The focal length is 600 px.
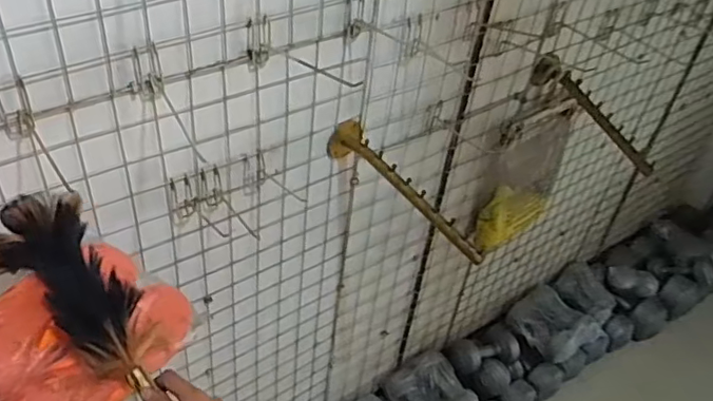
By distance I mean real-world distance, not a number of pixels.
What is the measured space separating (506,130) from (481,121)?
67 millimetres

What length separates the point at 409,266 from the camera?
54.17 inches

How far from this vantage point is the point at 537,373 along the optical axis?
5.828ft

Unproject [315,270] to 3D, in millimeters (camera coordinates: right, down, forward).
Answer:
(-80, 134, 1148)

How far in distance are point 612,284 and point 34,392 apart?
186.4 centimetres

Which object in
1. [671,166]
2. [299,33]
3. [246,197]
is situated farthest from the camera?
[671,166]

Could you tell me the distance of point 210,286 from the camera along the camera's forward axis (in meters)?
0.976

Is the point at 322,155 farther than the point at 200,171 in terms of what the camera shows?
Yes

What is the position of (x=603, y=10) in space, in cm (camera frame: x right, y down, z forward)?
(48.8, -38.0, 127.2)

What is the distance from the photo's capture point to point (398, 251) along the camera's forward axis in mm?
1311

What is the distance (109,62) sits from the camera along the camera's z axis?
0.653 meters

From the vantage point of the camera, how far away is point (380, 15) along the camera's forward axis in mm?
884

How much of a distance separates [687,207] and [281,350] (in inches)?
64.06

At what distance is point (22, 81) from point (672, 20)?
4.643 feet

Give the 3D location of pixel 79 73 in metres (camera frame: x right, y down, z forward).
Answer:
(-0.307, -0.141, 0.636)

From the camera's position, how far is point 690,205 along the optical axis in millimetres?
2198

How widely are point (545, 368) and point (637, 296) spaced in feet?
1.539

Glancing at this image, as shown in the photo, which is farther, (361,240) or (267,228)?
(361,240)

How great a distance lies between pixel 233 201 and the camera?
896 millimetres

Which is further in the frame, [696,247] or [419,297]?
[696,247]

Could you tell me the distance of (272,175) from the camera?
0.922 m

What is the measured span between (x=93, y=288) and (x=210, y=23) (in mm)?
344

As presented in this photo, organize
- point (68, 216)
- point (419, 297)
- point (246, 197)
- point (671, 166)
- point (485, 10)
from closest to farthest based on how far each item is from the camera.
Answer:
point (68, 216) → point (246, 197) → point (485, 10) → point (419, 297) → point (671, 166)
